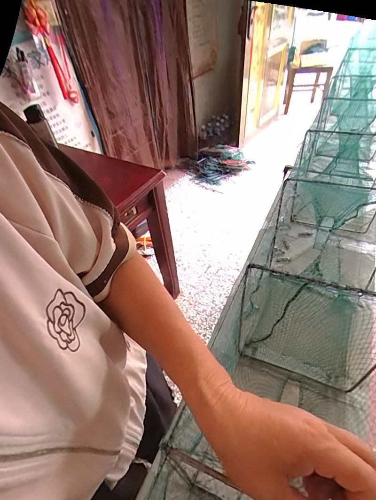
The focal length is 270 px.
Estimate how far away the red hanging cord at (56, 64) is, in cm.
125.2
